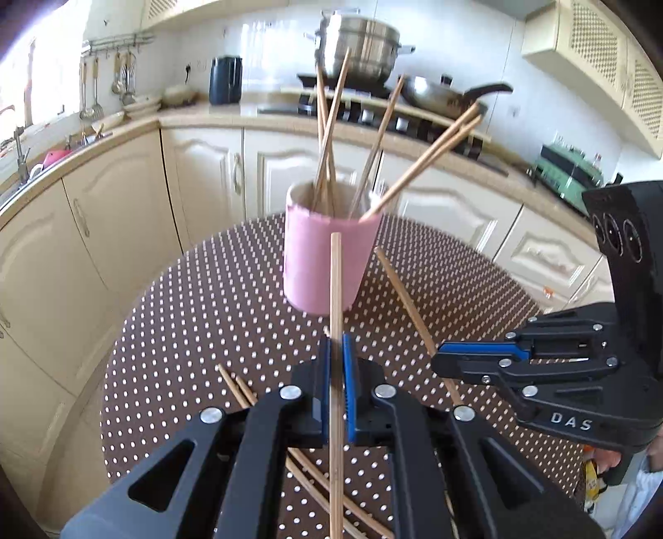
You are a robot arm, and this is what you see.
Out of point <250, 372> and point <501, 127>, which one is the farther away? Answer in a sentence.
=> The farther one is point <501, 127>.
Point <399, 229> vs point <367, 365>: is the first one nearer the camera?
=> no
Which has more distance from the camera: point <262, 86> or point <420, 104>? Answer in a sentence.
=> That would be point <262, 86>.
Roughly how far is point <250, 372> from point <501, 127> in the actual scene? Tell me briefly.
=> roughly 1.401 m
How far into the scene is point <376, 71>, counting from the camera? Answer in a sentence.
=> The depth is 0.661 m.
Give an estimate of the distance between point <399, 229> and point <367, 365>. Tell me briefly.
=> Best guess: 0.342 m.
